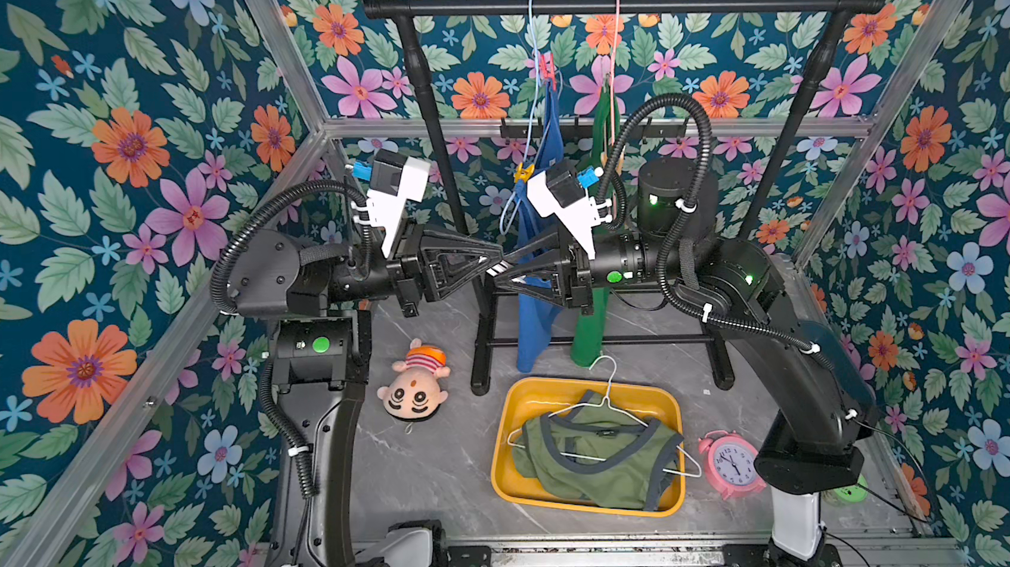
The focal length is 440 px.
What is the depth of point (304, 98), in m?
0.88
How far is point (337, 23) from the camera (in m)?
0.80
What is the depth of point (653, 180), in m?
0.39
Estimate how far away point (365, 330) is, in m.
0.45
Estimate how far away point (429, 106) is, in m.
0.65
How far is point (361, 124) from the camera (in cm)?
95.1
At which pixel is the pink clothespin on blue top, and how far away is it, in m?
(547, 61), 0.854 m
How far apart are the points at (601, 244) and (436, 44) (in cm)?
64.5
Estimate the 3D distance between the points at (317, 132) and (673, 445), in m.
0.97
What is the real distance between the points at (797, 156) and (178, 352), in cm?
122.0
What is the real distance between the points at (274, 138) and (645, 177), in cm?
78.8
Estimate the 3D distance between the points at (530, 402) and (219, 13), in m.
0.87
